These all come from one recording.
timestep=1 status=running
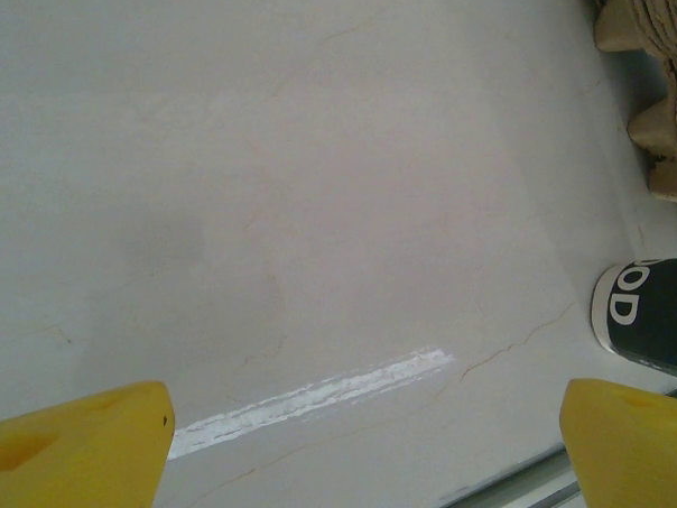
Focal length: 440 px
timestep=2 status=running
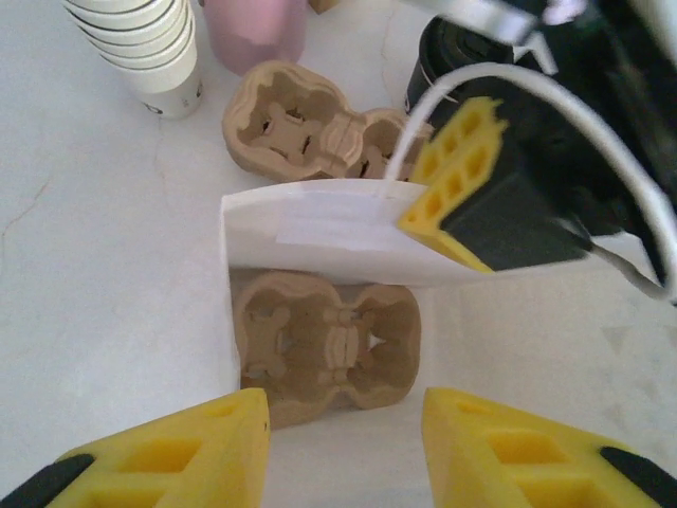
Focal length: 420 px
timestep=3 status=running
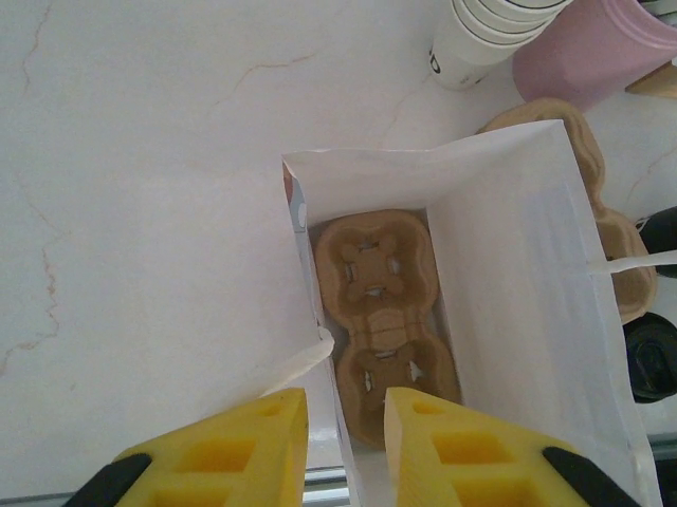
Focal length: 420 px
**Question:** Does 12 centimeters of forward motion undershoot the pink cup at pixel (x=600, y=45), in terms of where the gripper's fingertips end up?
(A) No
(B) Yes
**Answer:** (B)

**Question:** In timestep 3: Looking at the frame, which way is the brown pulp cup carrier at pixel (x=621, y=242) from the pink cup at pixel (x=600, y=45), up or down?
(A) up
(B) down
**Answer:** (B)

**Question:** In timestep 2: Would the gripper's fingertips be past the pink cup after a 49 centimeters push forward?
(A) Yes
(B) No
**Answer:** (A)

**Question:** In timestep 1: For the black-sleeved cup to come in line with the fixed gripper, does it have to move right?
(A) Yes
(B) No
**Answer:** (B)

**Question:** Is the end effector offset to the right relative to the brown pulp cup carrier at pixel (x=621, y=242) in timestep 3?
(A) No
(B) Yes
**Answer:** (A)

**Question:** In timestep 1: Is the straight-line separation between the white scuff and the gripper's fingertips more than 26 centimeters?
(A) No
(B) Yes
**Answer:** (A)

